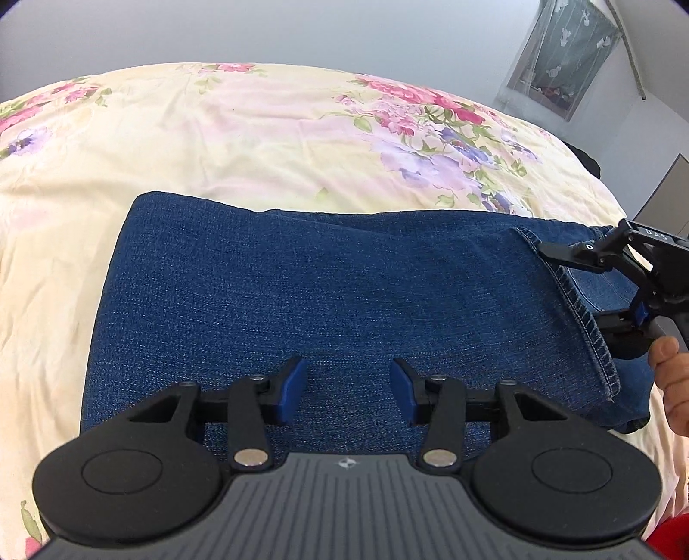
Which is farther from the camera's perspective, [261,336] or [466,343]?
[466,343]

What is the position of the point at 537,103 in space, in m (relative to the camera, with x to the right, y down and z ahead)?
(1.454, -1.393, 1.810)

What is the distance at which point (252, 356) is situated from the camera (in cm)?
15.3

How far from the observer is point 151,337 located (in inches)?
5.40

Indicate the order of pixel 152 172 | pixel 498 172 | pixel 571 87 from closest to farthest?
pixel 152 172 < pixel 498 172 < pixel 571 87

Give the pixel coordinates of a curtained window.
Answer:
(564,56)

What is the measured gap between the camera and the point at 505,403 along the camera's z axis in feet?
0.259

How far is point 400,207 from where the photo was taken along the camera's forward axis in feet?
1.024

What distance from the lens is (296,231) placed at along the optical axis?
8.44 inches

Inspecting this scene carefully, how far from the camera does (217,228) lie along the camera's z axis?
0.190 m

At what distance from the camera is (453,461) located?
0.058 m

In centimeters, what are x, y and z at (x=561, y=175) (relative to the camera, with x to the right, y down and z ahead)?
(45.9, -23.8, 53.7)

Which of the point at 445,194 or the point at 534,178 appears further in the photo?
the point at 534,178

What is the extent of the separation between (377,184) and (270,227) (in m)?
0.159

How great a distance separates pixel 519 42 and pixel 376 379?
2363 millimetres

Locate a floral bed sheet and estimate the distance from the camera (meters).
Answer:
(259,142), 0.317 meters

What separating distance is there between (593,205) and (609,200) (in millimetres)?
188

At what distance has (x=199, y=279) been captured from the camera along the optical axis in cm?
16.5

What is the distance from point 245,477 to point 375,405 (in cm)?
11.1
